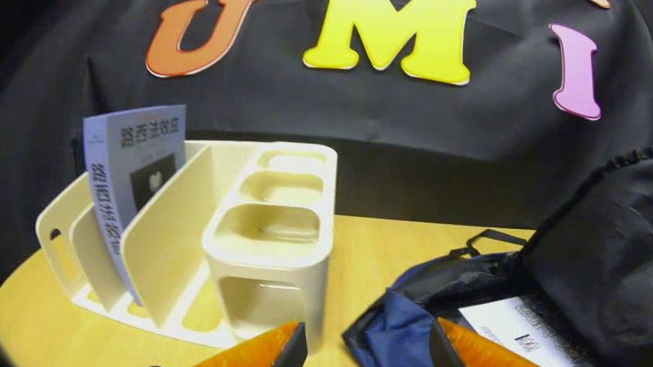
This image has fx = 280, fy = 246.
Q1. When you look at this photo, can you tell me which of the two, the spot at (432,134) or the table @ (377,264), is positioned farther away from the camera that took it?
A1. The spot at (432,134)

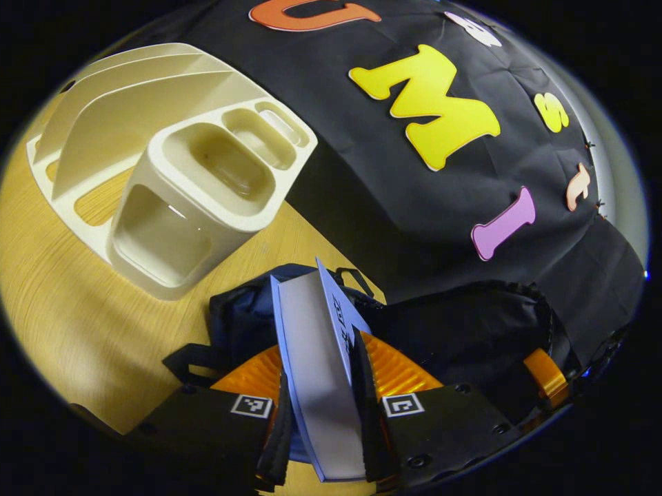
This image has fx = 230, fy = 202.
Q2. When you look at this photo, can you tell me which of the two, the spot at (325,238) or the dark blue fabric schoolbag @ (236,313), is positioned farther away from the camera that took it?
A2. The spot at (325,238)

